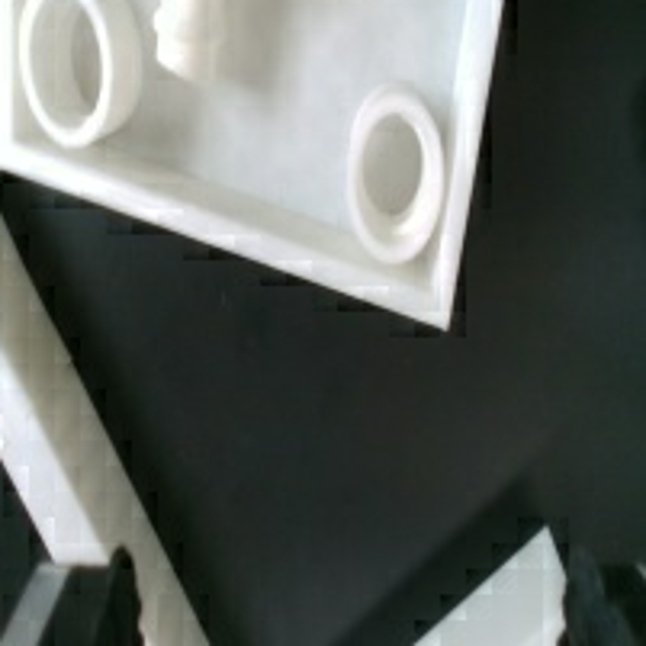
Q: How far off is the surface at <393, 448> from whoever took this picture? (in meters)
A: 0.221 m
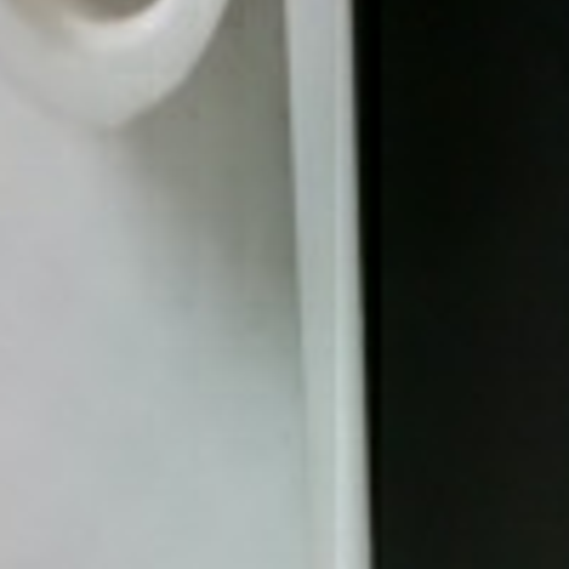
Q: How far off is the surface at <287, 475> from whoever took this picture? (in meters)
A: 0.126 m
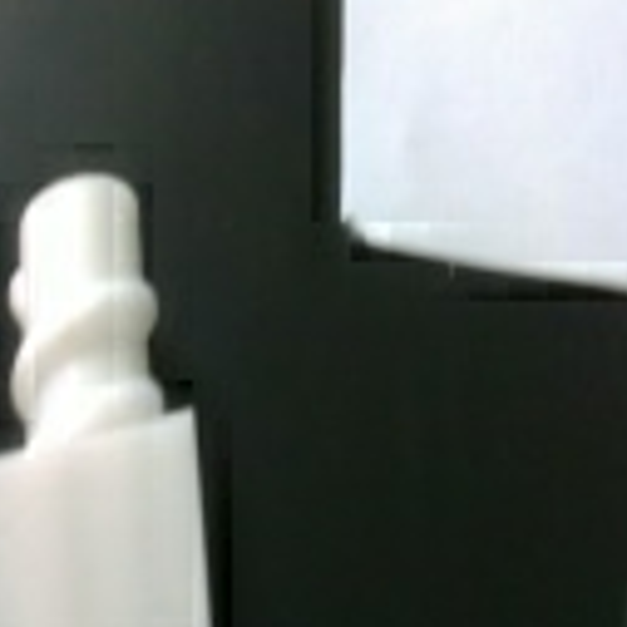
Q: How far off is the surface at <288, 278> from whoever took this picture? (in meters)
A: 0.154 m
